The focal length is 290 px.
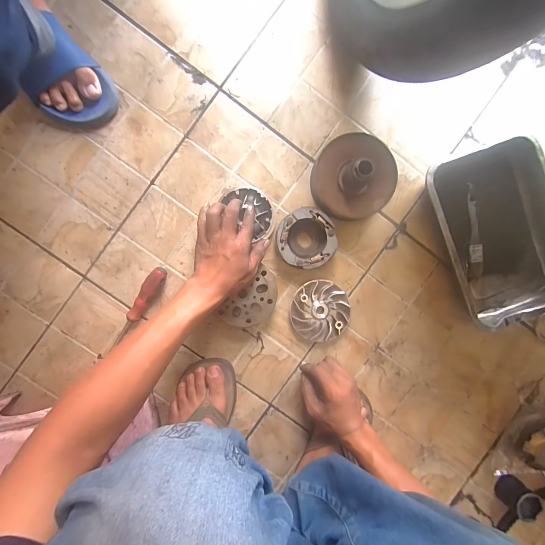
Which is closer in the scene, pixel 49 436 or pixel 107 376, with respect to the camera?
pixel 49 436

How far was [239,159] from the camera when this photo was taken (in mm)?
515

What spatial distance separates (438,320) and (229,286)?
399 mm

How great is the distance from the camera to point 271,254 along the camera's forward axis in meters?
0.523

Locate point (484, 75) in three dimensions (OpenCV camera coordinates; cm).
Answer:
(40.4, -37.5, 55.3)

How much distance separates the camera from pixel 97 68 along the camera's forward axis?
0.471 meters

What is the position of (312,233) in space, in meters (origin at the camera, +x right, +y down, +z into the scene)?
(0.072, -0.069, 0.522)

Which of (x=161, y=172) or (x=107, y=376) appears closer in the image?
(x=107, y=376)

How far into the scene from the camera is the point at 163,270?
0.494 m

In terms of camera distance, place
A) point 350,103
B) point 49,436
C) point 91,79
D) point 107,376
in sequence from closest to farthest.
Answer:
point 49,436 → point 107,376 → point 91,79 → point 350,103

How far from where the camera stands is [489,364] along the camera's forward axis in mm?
557

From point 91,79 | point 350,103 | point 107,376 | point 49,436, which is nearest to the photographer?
point 49,436

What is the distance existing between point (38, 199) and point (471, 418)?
34.61 inches

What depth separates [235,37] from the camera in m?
0.506

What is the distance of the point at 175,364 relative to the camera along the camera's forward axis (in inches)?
20.49

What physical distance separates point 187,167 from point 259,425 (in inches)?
19.07

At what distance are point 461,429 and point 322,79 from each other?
2.305ft

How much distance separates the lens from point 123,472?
0.163 m

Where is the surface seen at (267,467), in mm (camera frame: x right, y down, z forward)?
(-9, 360, 537)

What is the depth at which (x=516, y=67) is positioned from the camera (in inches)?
21.07

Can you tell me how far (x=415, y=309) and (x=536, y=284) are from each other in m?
0.237

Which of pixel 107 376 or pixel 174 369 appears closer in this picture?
pixel 107 376

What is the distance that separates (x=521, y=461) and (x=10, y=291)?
3.170 feet
